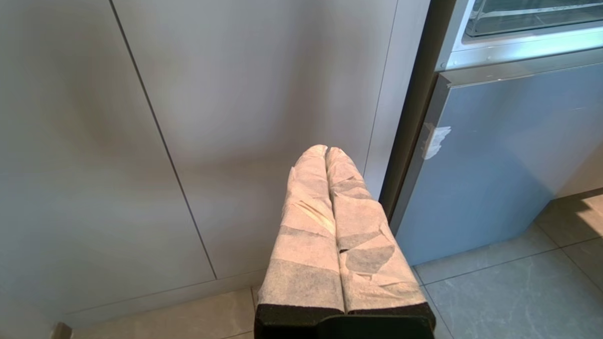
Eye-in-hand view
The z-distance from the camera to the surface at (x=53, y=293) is 88 cm.
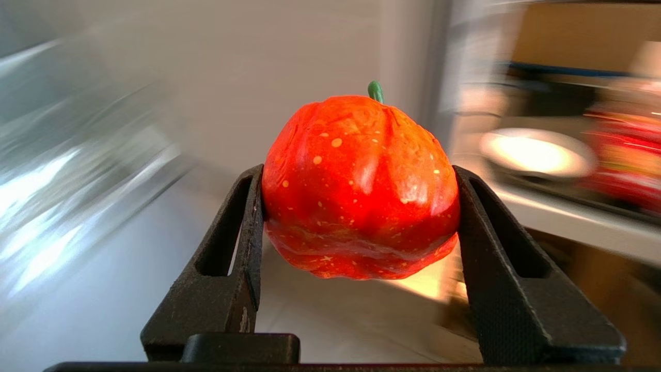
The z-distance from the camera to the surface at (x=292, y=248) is 11 cm.
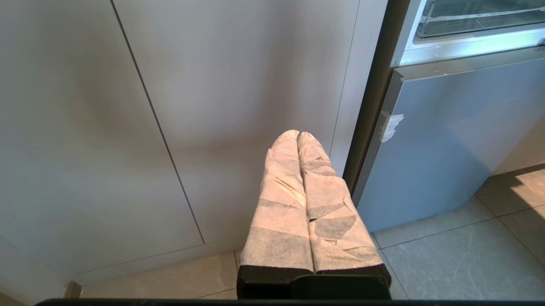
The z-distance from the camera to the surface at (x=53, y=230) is 80 cm.
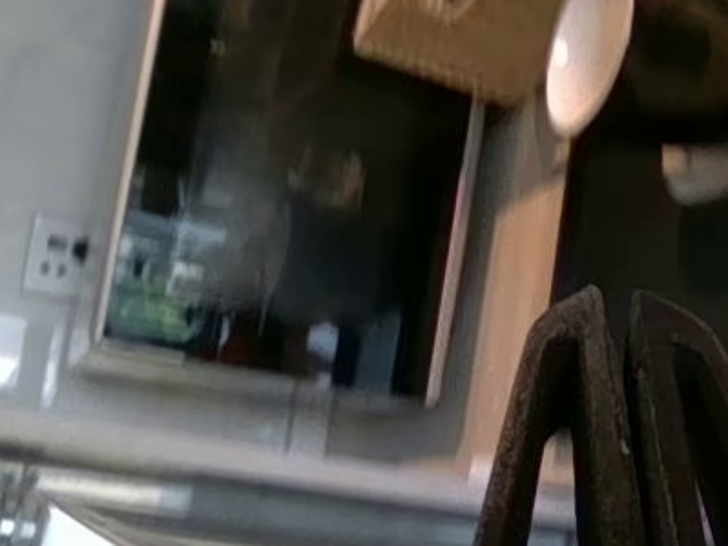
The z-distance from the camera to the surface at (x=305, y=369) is 107 cm.
